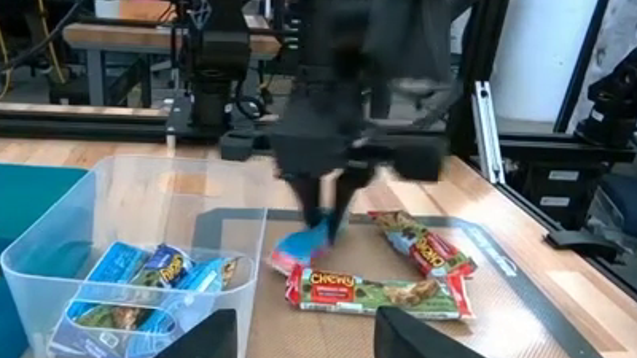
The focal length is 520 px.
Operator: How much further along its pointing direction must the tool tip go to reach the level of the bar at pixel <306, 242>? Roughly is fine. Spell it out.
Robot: thirty-two centimetres
